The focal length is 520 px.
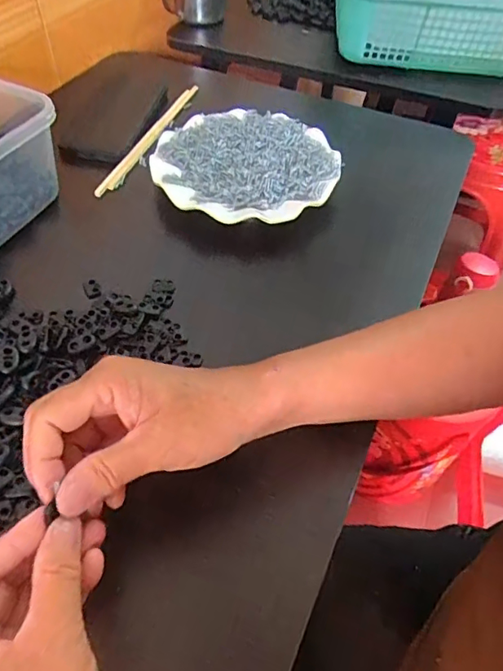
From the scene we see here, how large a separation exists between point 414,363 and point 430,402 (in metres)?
0.03

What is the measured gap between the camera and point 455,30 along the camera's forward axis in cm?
64.9

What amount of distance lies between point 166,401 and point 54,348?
15.2 centimetres

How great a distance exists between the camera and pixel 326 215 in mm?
514

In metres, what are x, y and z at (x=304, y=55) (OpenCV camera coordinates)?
(0.087, -0.464, 0.845)

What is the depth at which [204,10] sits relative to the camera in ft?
2.55

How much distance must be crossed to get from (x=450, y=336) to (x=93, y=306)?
260 mm

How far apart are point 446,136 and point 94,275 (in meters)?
0.42

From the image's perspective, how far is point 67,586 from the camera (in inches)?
9.00

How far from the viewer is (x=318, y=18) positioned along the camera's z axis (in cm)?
80.3

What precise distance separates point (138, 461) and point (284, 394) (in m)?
0.08

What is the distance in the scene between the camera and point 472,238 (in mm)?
1608

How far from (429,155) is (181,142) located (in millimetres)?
271

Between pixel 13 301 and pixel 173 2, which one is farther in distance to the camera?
pixel 173 2

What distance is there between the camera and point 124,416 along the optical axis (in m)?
0.26

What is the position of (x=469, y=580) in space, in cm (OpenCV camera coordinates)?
(15.8, 17.7, 38.5)

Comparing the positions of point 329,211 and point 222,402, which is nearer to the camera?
point 222,402

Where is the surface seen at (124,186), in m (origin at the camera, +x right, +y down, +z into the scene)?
(-0.129, -0.151, 0.514)

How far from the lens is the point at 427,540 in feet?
1.61

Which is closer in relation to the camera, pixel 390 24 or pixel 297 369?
pixel 297 369

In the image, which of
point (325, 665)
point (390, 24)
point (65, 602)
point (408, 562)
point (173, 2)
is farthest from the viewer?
point (173, 2)

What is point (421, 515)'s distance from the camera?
111.6cm

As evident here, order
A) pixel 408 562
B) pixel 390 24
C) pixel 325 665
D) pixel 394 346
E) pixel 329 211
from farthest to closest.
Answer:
pixel 390 24 → pixel 329 211 → pixel 408 562 → pixel 325 665 → pixel 394 346
